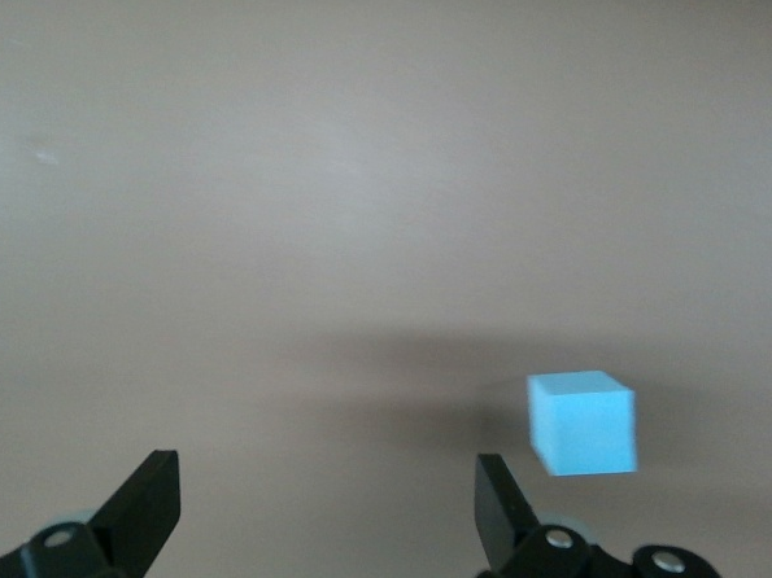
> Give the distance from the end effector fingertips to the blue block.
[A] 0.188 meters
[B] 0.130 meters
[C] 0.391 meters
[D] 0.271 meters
D
